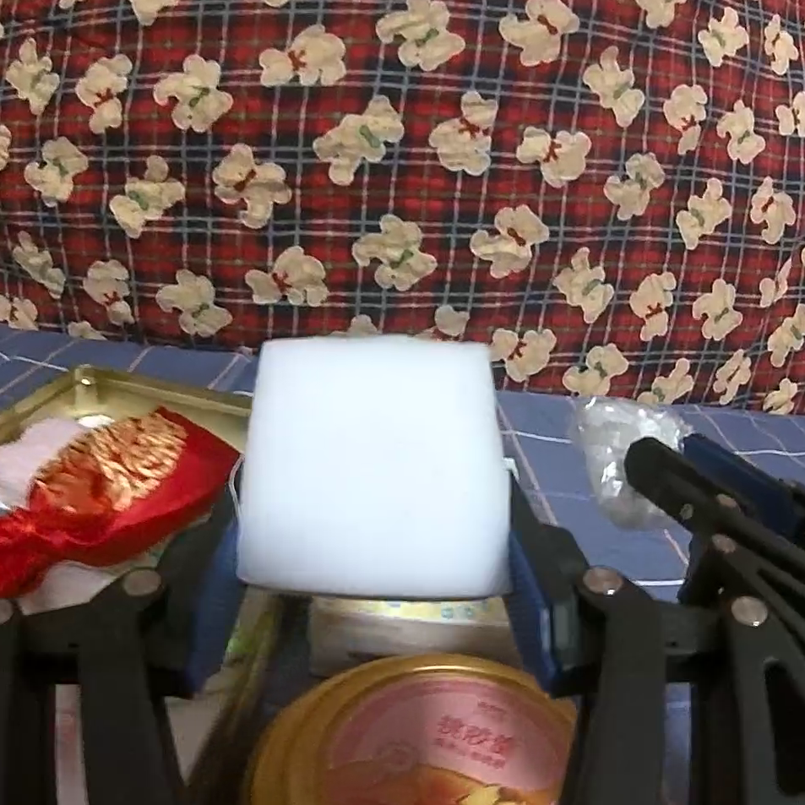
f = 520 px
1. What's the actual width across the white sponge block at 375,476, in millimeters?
54 millimeters wide.
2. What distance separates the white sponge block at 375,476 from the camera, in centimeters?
I'd say 9.9 centimeters.
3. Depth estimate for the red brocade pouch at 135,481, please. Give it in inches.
It's 6.1 inches away.
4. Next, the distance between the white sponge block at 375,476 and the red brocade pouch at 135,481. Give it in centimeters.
About 9.8 centimeters.
